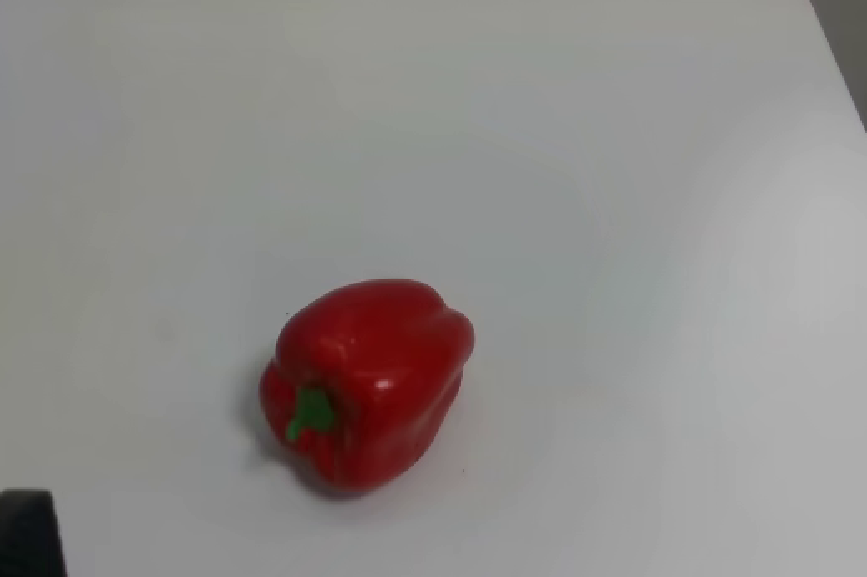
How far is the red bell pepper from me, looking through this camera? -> About 37.1 centimetres
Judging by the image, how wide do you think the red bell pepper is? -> About 7.7 centimetres
